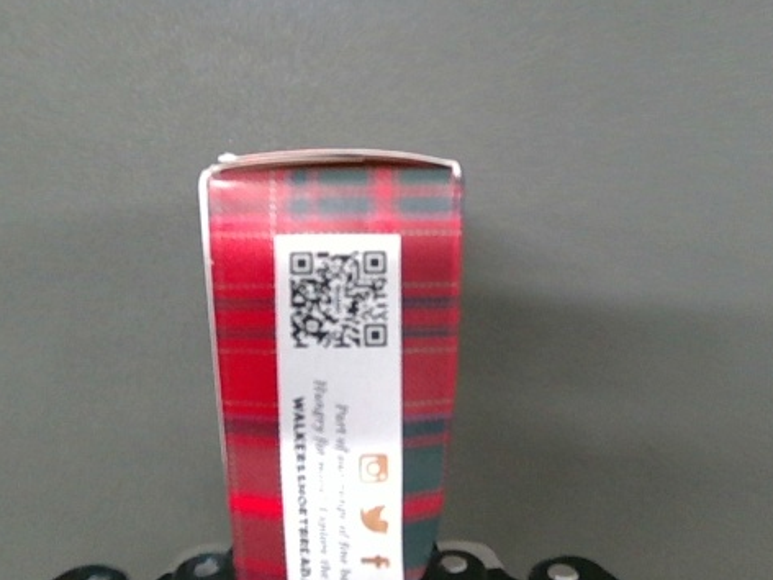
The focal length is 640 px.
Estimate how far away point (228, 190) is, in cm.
9.5
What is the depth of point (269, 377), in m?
0.10
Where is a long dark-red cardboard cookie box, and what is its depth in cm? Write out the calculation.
Location: (333, 395)
Edges: (221, 421), (451, 414)
Size in the image = sqrt((451 - 221)^2 + (421 - 414)^2) = 230 px
True size ≈ 3.8 cm
Depth = focal length * true size / size in the image = 640 * 3.8 / 230 = 10.6 cm
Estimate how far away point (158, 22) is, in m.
0.22
